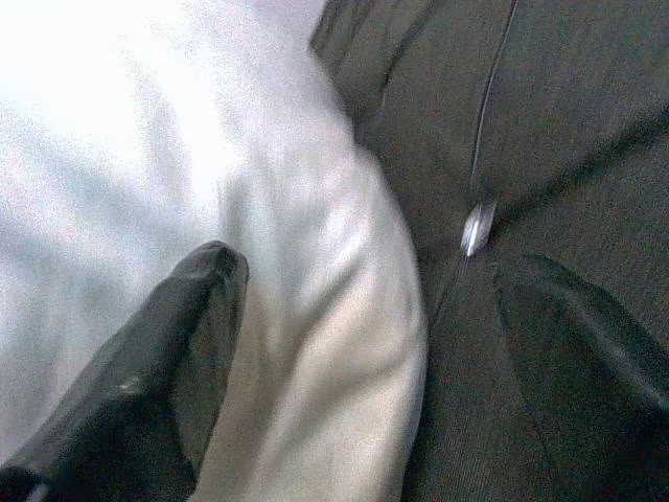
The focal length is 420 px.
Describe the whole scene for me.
Two dark gripper fingers reach into a close-up, slightly blurry view. Soft white fabric, like a pillow or bedding, fills the left side. On the right is a dark grey fabric surface with seams and a small shiny button-like piece.
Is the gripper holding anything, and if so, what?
No, its fingers are open
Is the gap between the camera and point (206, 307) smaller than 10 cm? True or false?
True.
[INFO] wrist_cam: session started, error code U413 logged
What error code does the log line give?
U413
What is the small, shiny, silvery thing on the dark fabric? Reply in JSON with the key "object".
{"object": "button"}
